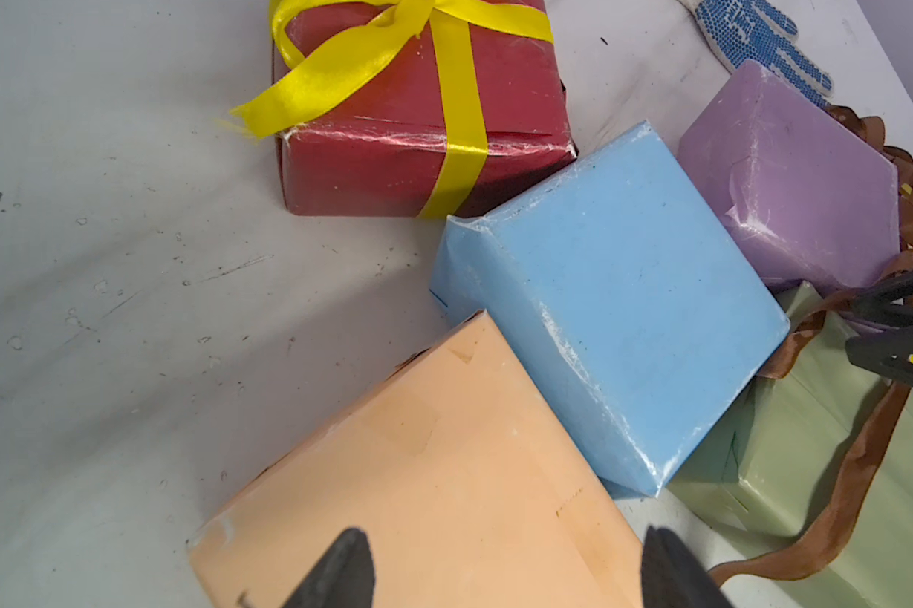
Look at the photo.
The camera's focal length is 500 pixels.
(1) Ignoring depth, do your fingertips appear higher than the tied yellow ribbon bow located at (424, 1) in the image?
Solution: no
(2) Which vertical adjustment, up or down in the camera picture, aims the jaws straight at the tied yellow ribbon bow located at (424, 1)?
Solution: up
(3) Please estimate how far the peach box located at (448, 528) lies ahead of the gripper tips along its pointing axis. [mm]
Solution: 60 mm
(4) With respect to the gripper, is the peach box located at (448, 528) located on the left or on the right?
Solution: left
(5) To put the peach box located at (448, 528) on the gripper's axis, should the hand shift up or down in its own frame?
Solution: down
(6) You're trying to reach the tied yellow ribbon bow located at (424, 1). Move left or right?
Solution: left
